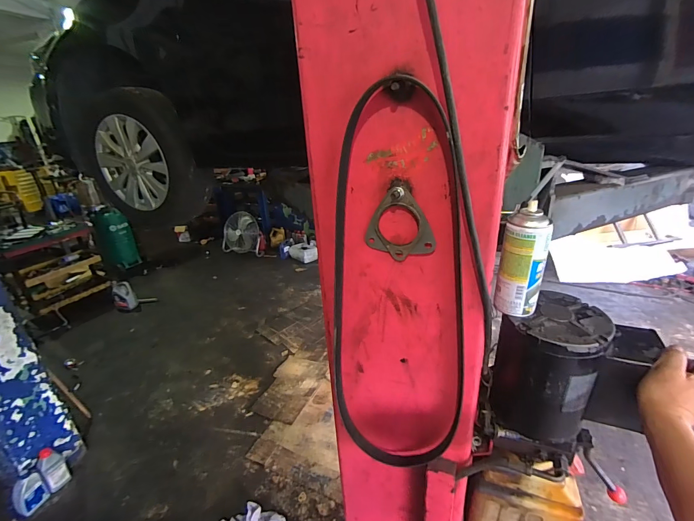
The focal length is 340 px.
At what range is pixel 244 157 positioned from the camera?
1.72 meters

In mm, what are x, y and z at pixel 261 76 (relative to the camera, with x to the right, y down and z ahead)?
(-419, -897, 1663)

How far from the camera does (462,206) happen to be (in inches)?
17.91

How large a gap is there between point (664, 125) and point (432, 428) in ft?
4.59

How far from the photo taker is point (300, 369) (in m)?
2.54

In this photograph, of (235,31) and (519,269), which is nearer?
(519,269)

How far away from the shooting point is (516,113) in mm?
420

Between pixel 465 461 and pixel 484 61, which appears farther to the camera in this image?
pixel 465 461

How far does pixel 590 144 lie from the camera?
44.94 inches

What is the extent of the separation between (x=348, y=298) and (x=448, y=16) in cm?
42.1

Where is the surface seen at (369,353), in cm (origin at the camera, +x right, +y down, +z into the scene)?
(4.2, 17.4, 63.6)

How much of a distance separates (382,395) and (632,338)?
430mm

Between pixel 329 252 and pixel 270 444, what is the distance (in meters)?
1.85

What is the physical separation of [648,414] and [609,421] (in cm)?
10.6

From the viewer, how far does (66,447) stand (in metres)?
1.95

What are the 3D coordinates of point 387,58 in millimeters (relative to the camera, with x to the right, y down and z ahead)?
(51, -256, 432)

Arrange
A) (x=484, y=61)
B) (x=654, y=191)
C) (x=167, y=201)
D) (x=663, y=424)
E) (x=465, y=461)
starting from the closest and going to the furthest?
(x=484, y=61), (x=663, y=424), (x=465, y=461), (x=654, y=191), (x=167, y=201)

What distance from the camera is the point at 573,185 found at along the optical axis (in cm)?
78.9

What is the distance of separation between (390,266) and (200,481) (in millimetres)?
1928

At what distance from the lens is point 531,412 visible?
59.4cm

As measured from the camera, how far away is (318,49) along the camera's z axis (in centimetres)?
45.4

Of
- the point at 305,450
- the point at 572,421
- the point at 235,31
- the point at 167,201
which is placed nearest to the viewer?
the point at 572,421

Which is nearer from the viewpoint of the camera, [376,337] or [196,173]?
[376,337]
